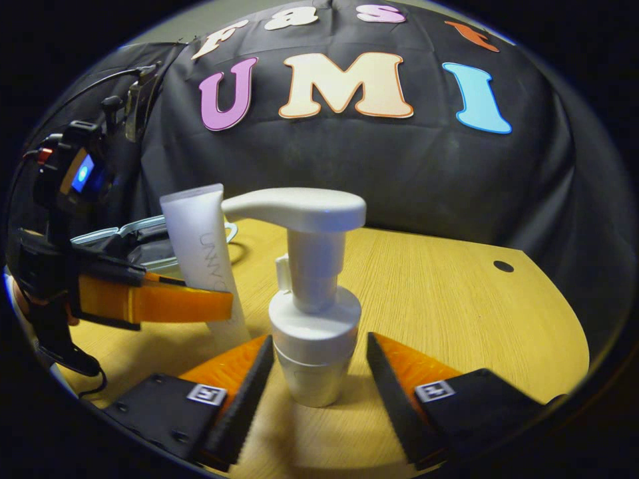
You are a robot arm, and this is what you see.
ok so the point at column 255, row 397 and the point at column 359, row 247, which one is further away from the camera in this shot
[1] the point at column 255, row 397 [2] the point at column 359, row 247
[2] the point at column 359, row 247
If you measured straight from the point at column 396, row 288 to the point at column 331, row 384 with a ruler, what would you get?
[1] 52.1cm [2] 34.5cm [3] 22.9cm
[3] 22.9cm
Which is farther out, the point at column 150, row 205 or the point at column 331, row 384?
[1] the point at column 150, row 205 [2] the point at column 331, row 384
[1] the point at column 150, row 205
which is nearer, the point at column 396, row 288 or the point at column 220, row 97
[1] the point at column 220, row 97 [2] the point at column 396, row 288
[2] the point at column 396, row 288
Depth of the point at column 179, row 203 from the viewer?
[1] 12.1cm [2] 6.4cm
[1] 12.1cm
